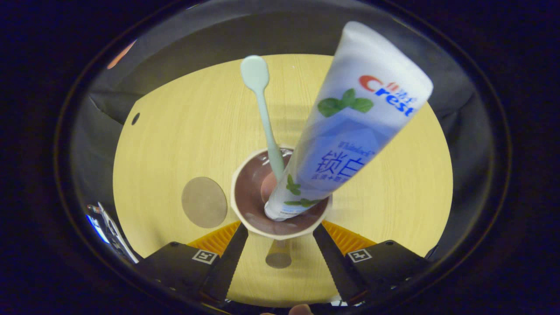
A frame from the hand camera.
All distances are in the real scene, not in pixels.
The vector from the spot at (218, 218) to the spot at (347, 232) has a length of 0.181 m.
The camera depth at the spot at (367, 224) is 0.169 m.
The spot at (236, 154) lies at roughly 0.209 m from the camera.
